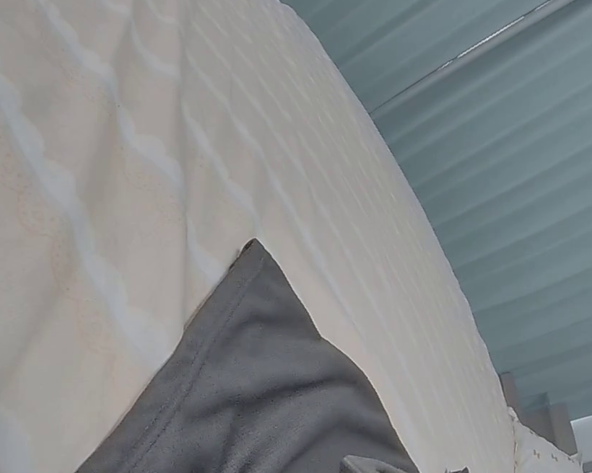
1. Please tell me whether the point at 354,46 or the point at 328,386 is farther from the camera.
The point at 354,46
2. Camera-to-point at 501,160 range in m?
1.43 meters
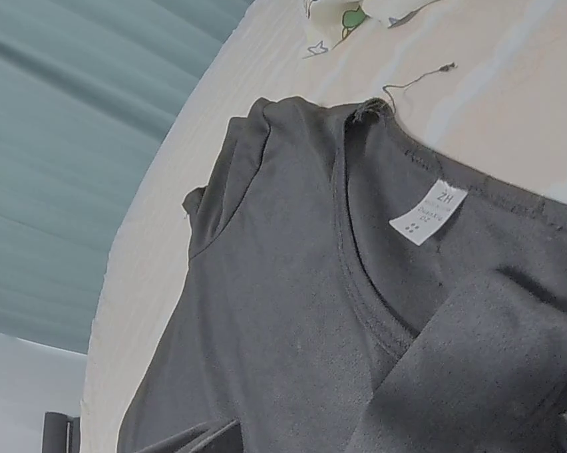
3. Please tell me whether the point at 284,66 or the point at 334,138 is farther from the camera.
The point at 284,66
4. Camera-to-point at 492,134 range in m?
0.13 meters
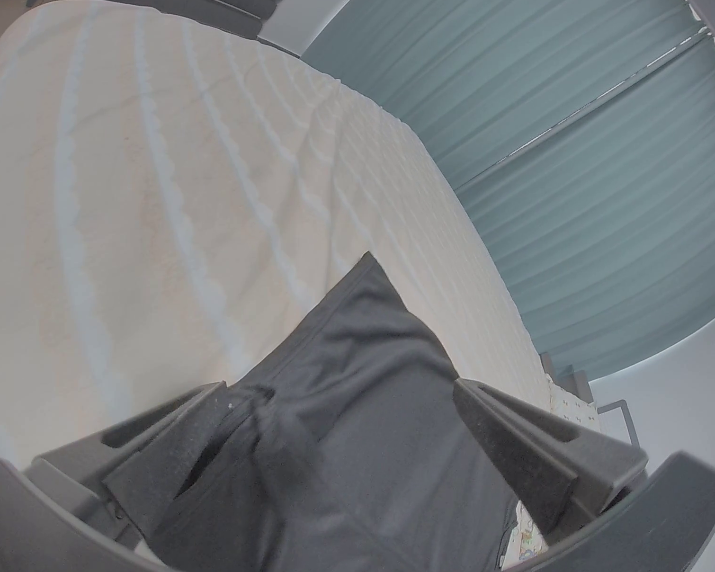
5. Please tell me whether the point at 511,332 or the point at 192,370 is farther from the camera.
The point at 511,332
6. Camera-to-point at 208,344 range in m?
0.14 meters
